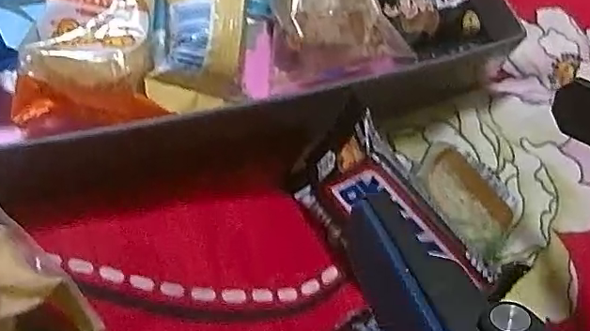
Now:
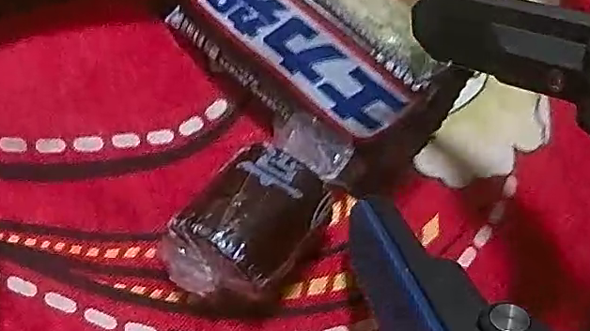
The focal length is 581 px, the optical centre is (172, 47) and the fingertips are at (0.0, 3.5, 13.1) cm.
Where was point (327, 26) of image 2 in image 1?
[432, 226]
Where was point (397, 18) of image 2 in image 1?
[477, 218]
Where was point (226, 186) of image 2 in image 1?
out of view
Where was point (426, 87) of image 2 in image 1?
[494, 280]
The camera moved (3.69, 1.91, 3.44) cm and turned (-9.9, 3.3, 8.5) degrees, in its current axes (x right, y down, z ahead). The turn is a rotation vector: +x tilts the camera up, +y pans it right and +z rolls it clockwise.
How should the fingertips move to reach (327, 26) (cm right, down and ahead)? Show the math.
In image 1: (432, 226)
Lens distortion: too large to triangulate
Estimated depth ≈ 12.7 cm
Right of the camera = (x - centre x) × depth / focal length = (327 - 172) × 12.7 / 581 = 3.4 cm
Down from the camera = (y - centre y) × depth / focal length = (26 - 47) × 12.7 / 581 = -0.5 cm
From the fingertips = (right, down, depth) - fingertips = (3.4, -0.5, 12.7) - (0.0, 3.5, 13.1) = (3.4, -4.0, -0.4) cm
Is that point where the fingertips would close? no
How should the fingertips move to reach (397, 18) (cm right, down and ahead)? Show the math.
In image 1: (477, 218)
Lens distortion: too large to triangulate
Estimated depth ≈ 14.1 cm
Right of the camera ≈ 5.8 cm
Down from the camera ≈ -0.8 cm
From the fingertips = (right, down, depth) - fingertips = (5.8, -0.8, 14.1) - (0.0, 3.5, 13.1) = (5.8, -4.3, 1.0) cm
Is that point where the fingertips would close? no
